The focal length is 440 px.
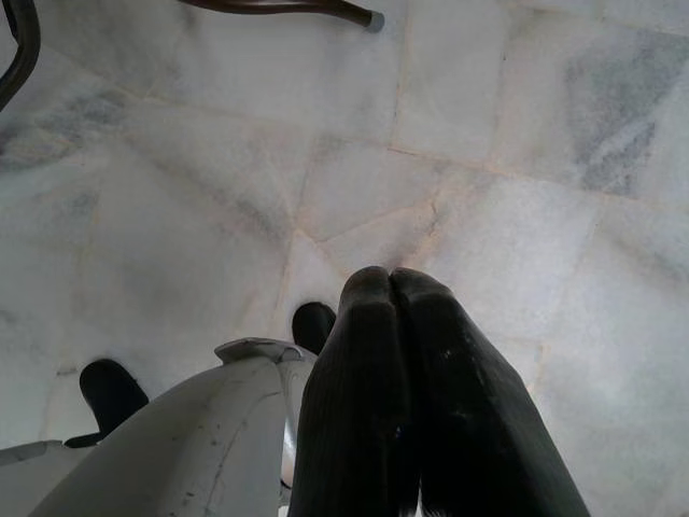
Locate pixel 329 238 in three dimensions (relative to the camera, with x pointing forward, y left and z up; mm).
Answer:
(643, 24, 22)

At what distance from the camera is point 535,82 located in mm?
644

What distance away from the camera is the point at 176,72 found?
0.68 m

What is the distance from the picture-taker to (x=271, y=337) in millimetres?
639

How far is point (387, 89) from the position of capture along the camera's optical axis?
654mm

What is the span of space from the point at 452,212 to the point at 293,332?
0.961ft

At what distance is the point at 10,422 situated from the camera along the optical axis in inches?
25.69

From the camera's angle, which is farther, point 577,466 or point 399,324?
point 577,466

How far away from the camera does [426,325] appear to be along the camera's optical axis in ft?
0.22

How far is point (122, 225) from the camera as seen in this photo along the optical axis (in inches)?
26.16

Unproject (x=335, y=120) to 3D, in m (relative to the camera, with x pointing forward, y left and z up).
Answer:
(0.656, 0.016, 0.202)

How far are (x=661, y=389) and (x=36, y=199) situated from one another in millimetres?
985

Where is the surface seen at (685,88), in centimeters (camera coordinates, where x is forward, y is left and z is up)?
(63.5, -49.8, 24.2)

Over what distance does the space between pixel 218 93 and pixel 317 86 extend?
0.16 metres

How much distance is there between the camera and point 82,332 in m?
0.66

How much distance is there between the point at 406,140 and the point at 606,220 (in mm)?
315

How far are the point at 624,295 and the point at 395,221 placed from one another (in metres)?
0.35

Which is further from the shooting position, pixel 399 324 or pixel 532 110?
pixel 532 110

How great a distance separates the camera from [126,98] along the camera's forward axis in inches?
26.86

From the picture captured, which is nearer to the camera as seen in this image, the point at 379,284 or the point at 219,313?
the point at 379,284

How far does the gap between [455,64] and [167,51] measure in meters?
0.45
